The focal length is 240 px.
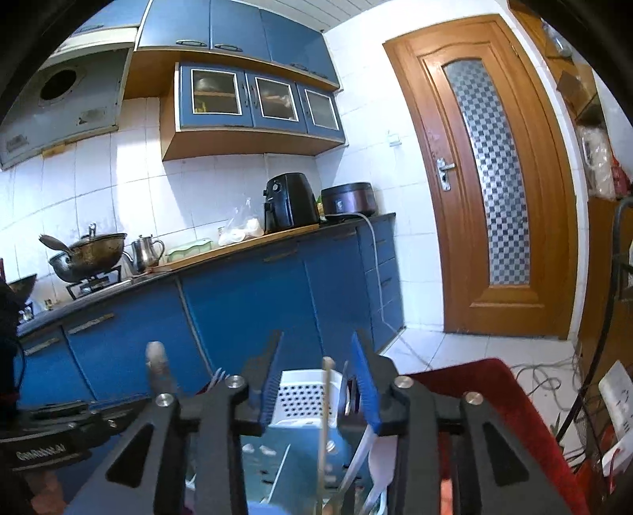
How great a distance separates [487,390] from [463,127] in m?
1.275

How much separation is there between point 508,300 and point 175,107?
1.882 meters

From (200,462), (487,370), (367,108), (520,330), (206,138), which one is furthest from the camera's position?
(367,108)

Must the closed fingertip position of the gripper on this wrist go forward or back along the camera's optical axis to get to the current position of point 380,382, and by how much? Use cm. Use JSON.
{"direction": "back", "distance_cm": 4.9}

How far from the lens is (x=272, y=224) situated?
1159mm

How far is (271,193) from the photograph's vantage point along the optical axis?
3.673 feet

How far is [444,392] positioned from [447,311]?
1.209 meters

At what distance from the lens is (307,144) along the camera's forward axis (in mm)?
1365

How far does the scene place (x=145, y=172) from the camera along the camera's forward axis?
87.7 centimetres

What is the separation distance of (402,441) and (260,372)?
0.057 m

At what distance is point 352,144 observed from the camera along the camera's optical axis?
144.7 cm

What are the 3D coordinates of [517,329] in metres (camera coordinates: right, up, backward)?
(1.154, -0.315, -1.020)

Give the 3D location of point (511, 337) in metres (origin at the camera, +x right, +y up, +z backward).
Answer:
(1.150, -0.367, -1.058)

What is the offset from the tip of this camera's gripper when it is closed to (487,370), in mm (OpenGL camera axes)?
(267, -114, -162)

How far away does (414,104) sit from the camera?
1.053 m

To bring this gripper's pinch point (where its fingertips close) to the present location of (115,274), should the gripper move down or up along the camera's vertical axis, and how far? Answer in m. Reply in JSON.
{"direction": "up", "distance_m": 0.039}

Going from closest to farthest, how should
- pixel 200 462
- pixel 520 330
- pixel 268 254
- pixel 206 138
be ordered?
1. pixel 200 462
2. pixel 268 254
3. pixel 206 138
4. pixel 520 330

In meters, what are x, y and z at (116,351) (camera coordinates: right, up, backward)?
(-0.525, -0.201, -0.449)

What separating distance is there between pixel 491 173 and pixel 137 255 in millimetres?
1708

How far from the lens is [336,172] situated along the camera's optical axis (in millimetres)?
1610

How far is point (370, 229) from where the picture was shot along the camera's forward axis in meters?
1.213

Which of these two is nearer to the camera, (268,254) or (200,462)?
(200,462)

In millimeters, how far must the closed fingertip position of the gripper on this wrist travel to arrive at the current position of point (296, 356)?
823

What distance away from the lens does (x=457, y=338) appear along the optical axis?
1.286 m

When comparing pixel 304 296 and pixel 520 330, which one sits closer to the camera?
pixel 304 296

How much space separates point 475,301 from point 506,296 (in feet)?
0.646

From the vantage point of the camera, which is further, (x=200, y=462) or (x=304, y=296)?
(x=304, y=296)
